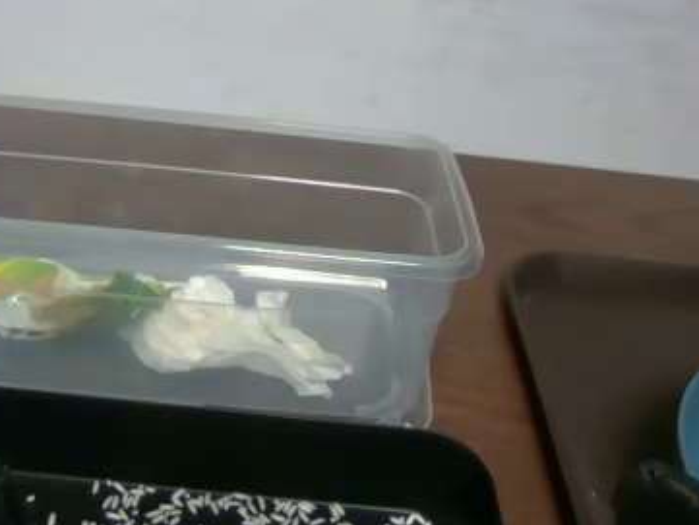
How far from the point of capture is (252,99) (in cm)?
58.0

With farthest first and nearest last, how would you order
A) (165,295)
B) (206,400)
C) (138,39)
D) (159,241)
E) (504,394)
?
(138,39)
(504,394)
(206,400)
(165,295)
(159,241)

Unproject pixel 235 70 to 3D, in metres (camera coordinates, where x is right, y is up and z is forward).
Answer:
(-0.104, 0.173, 0.566)

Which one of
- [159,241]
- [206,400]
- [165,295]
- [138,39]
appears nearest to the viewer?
[159,241]

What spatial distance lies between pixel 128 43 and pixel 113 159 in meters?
0.237

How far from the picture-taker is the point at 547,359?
356 mm

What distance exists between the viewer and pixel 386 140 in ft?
1.172

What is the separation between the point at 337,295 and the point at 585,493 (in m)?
0.143

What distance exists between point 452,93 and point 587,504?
0.400m

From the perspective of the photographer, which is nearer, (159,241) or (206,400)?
(159,241)

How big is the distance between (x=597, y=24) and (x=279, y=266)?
1.432 ft

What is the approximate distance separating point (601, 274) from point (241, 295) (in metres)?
0.263

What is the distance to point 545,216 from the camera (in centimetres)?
51.9

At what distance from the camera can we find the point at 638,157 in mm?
613

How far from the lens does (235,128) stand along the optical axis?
358 mm

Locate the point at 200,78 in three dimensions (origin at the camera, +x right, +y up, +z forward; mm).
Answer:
(-137, 168, 569)

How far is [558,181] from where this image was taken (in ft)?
1.901

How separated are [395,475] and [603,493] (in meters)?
0.100

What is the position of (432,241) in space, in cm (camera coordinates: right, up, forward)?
(4.1, 1.1, 31.5)

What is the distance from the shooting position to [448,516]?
0.258 metres

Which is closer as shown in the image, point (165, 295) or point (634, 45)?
point (165, 295)

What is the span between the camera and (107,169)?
0.370 m

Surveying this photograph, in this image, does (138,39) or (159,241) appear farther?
(138,39)
